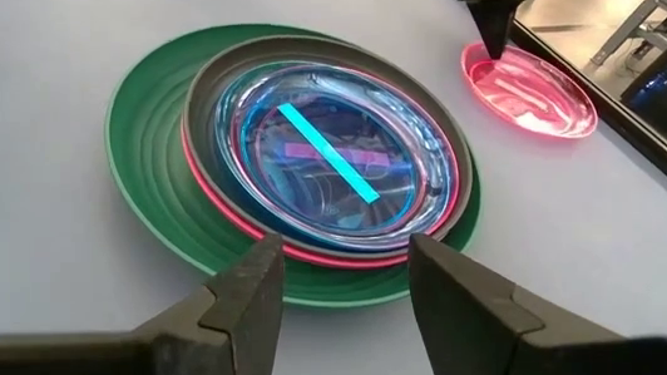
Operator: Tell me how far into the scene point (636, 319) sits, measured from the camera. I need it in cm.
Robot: 31.8 cm from the camera.
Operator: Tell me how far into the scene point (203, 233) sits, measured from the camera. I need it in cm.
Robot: 22.7 cm from the camera.
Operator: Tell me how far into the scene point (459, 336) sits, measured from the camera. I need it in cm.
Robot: 7.9 cm from the camera.
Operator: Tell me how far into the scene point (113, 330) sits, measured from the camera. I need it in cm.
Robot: 20.5 cm from the camera.
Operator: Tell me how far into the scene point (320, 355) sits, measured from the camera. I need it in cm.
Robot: 22.9 cm from the camera.
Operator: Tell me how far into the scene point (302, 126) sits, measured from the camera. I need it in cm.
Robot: 28.5 cm from the camera.
